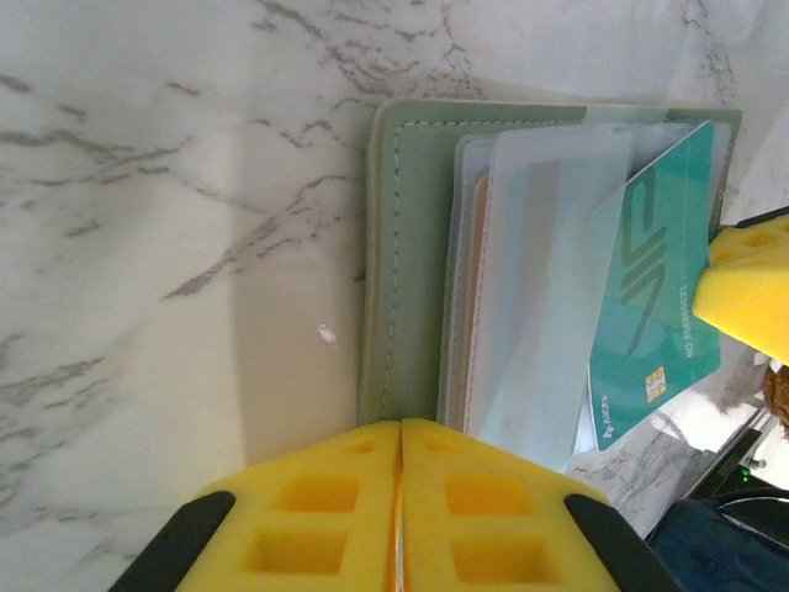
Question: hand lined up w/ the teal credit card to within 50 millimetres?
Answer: no

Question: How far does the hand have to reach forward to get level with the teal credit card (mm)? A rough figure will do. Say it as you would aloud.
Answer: fifty millimetres

